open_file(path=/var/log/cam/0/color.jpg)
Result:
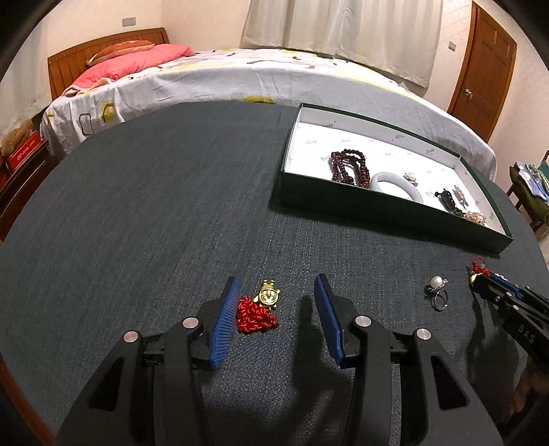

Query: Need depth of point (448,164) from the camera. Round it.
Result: The depth is 29 centimeters.
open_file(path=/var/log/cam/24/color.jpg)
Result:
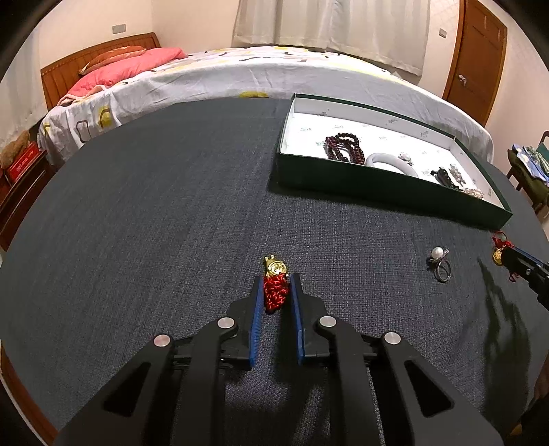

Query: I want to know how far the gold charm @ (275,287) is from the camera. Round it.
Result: The gold charm @ (275,287) sits about 12 centimeters away.
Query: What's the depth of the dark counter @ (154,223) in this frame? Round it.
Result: Somewhere near 16 centimeters.
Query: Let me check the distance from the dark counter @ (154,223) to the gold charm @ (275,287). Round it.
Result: Around 12 centimeters.
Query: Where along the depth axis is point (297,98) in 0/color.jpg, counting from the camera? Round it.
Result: Maybe 44 centimeters.
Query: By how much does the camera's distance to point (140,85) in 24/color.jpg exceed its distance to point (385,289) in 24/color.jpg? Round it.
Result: Just about 30 centimeters.
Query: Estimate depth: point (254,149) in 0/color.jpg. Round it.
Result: About 25 centimeters from the camera.
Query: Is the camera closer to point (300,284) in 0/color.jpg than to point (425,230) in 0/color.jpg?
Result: Yes.
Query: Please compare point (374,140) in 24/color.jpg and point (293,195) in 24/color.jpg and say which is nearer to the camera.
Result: The nearer one is point (293,195) in 24/color.jpg.
